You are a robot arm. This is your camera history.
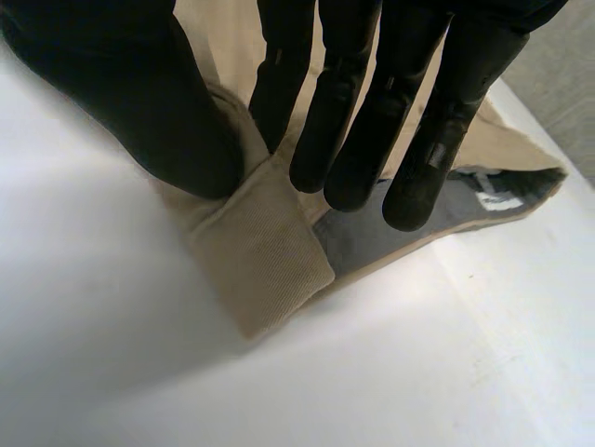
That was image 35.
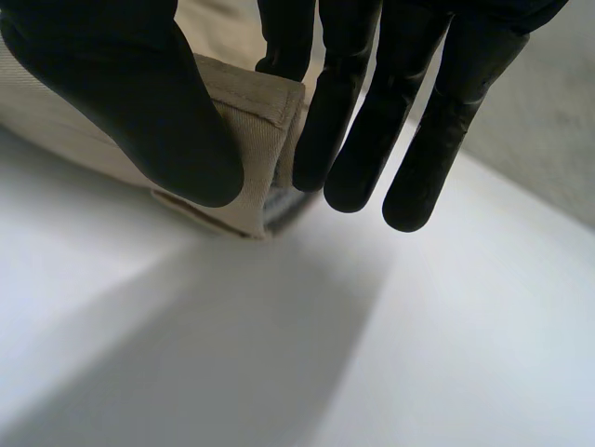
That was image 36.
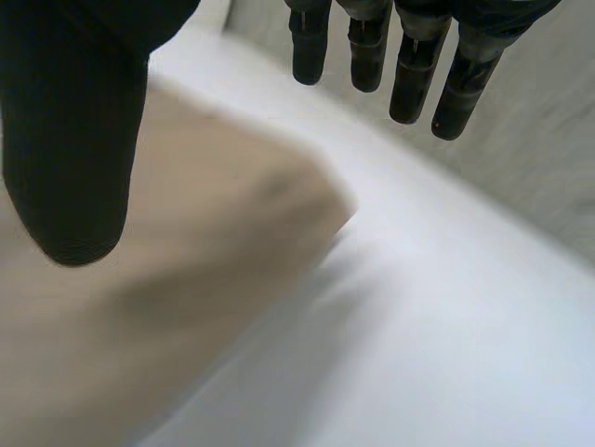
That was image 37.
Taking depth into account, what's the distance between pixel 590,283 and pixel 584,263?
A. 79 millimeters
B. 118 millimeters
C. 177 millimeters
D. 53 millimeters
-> A
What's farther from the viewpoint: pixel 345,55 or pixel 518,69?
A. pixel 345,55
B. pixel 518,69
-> A
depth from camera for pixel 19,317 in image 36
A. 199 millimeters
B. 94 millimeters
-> A
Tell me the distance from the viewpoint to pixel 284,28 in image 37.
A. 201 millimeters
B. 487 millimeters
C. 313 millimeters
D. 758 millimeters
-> D
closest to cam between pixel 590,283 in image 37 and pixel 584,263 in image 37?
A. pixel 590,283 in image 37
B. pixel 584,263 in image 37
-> A
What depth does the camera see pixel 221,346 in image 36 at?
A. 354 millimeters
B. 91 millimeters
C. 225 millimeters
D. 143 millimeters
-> C
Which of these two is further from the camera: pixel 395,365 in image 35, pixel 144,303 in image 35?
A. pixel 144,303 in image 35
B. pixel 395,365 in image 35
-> B
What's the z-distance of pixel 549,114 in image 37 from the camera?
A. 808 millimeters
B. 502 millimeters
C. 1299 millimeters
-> B
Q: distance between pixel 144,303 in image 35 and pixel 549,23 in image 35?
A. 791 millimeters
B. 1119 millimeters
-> A
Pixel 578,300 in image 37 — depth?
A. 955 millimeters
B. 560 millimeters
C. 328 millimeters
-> C
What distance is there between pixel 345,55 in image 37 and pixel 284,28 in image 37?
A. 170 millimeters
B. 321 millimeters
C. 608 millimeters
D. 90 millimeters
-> A
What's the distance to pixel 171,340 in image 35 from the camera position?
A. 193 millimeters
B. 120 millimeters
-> B
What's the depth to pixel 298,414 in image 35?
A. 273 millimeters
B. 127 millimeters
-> B
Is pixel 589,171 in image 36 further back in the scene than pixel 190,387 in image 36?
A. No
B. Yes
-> B
